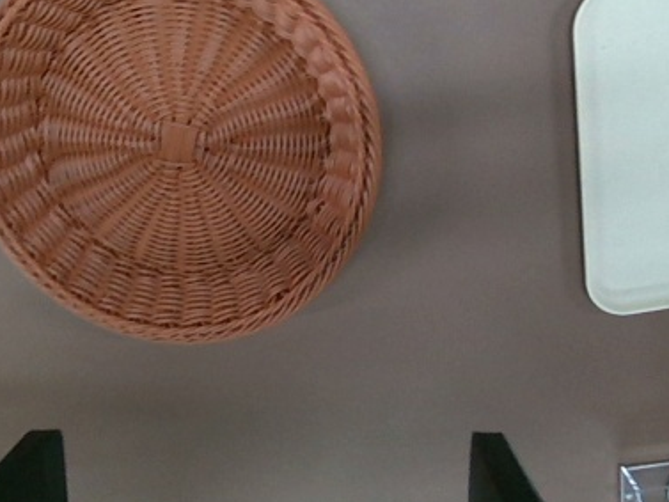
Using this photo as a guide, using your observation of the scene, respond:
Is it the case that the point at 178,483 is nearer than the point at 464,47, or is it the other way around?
the point at 464,47

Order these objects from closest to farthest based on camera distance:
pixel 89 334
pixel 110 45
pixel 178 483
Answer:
pixel 110 45 → pixel 89 334 → pixel 178 483

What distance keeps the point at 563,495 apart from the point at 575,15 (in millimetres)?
428

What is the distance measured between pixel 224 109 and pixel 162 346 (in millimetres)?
216

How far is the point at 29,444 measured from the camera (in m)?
0.14

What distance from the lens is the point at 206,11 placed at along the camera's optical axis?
479 mm

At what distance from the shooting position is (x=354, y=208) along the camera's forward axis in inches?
19.18

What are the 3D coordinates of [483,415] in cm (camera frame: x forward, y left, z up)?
(61.6, -13.2, -14.6)

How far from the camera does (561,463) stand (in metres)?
0.64

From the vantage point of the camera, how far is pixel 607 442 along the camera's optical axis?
627mm

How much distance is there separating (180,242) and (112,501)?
276 millimetres

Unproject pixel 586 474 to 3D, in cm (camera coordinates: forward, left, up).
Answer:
(64.0, -23.0, -20.4)

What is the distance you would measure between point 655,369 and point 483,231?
0.20 meters

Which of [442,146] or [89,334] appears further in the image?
[89,334]

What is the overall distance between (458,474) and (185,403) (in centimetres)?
25.6

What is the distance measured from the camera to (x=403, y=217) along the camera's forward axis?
54.9 centimetres

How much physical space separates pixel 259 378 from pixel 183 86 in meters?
0.26

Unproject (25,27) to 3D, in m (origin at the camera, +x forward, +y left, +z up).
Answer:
(0.452, 0.208, 0.151)

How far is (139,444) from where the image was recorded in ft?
2.05

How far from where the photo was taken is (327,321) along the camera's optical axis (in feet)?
1.91

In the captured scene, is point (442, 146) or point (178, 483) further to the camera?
point (178, 483)

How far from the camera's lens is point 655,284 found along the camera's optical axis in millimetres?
572

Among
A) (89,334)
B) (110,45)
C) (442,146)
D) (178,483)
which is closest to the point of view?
(110,45)
